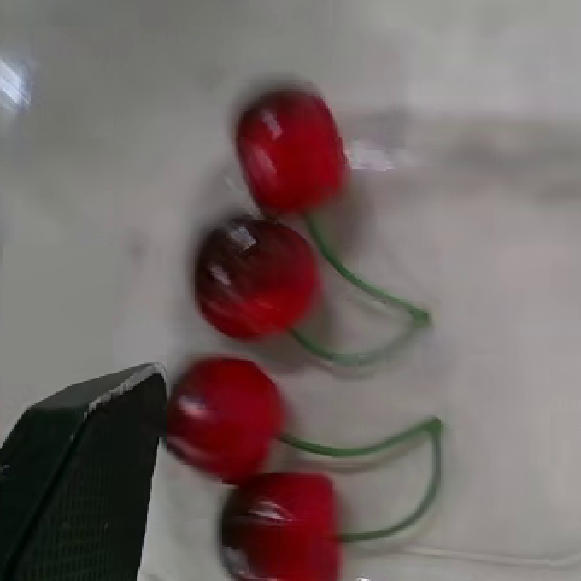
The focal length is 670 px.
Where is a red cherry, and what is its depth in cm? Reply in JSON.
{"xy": [291, 152], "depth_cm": 15.5}
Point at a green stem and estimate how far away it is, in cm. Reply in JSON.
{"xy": [431, 426], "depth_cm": 17.4}
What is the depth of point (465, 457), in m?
0.173
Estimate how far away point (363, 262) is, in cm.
17.8
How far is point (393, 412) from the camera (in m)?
0.176
